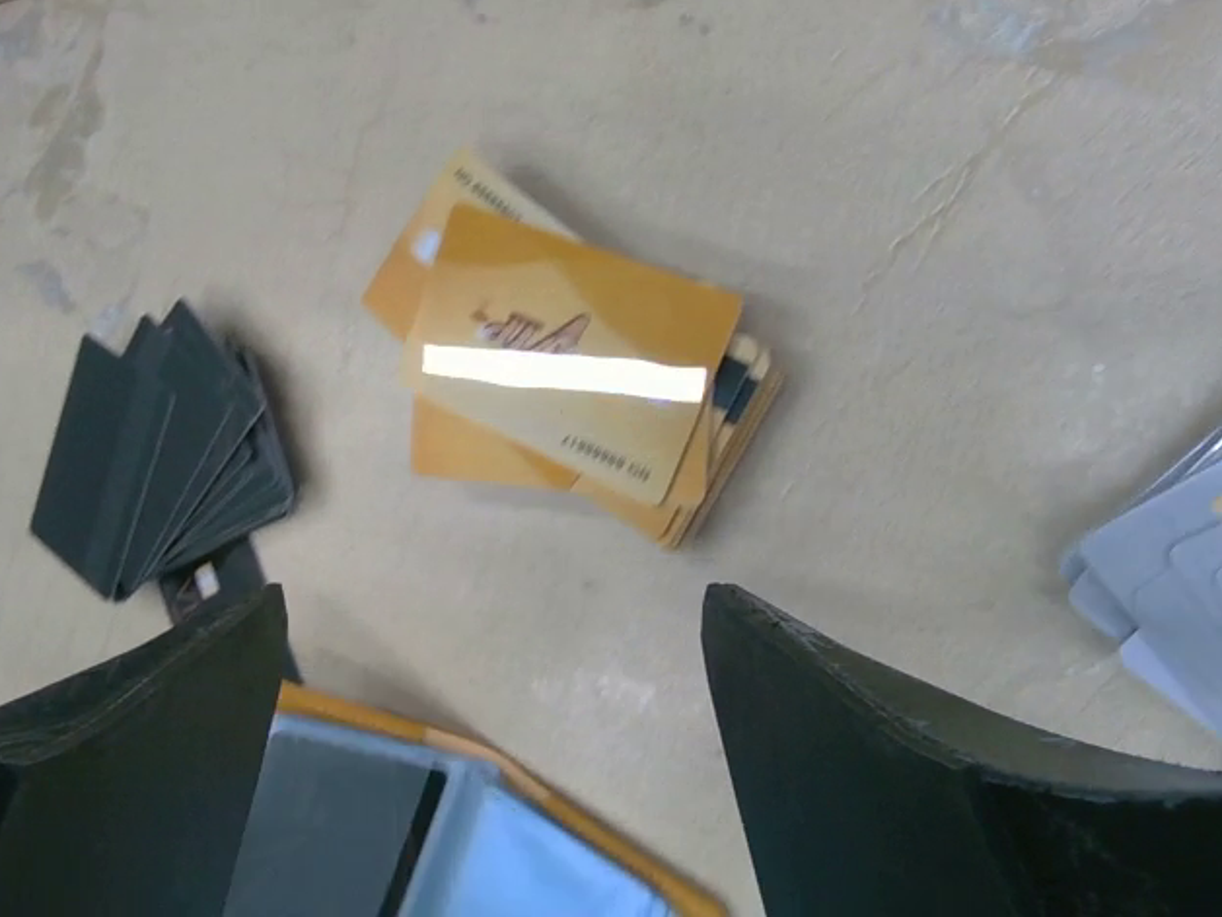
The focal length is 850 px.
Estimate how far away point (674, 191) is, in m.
0.224
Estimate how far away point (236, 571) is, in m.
0.306
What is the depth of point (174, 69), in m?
0.311
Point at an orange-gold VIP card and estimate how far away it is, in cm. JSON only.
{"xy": [567, 341], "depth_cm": 21.7}
